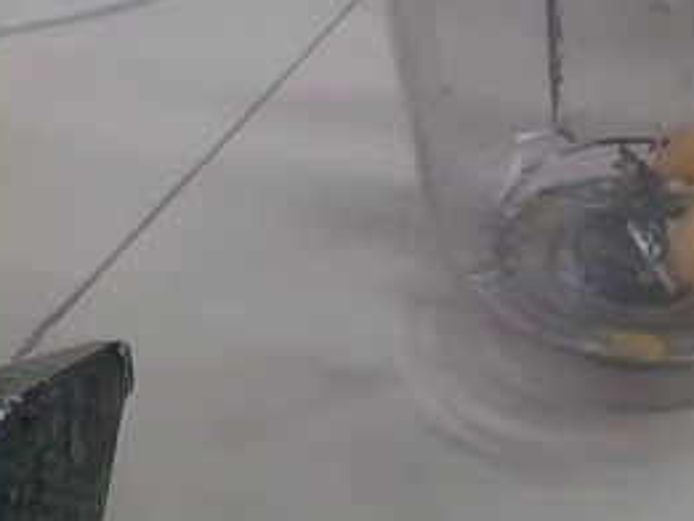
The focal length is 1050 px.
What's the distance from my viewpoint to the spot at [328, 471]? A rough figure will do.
The spot at [328, 471] sits about 24 centimeters away.
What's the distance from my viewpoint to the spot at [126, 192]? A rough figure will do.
The spot at [126, 192] sits about 33 centimeters away.
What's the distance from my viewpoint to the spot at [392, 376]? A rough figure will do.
The spot at [392, 376] sits about 26 centimeters away.
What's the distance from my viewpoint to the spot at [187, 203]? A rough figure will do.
The spot at [187, 203] sits about 32 centimeters away.
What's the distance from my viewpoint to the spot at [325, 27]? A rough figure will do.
The spot at [325, 27] sits about 40 centimeters away.
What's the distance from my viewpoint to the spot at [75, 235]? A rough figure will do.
The spot at [75, 235] sits about 32 centimeters away.
